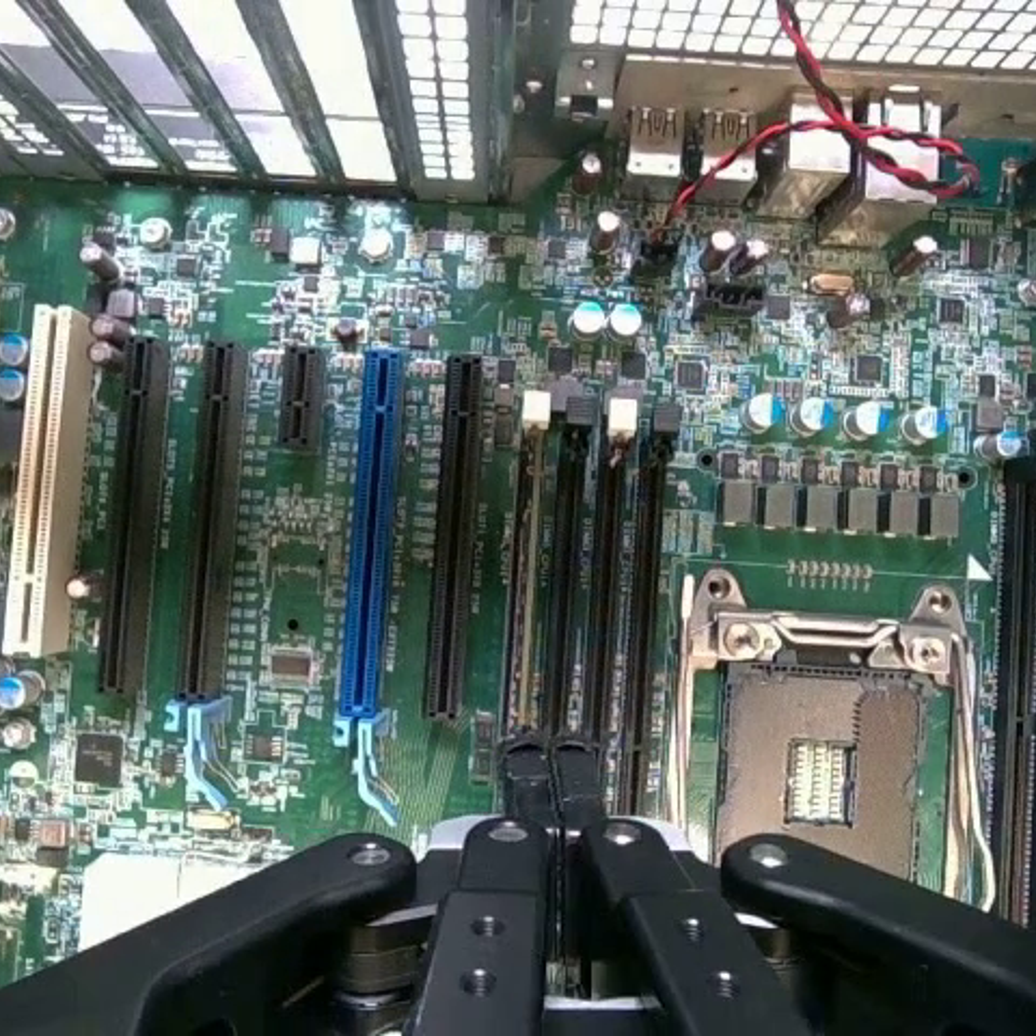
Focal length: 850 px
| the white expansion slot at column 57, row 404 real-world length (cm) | 8 |
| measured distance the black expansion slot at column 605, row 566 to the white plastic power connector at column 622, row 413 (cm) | 4 |
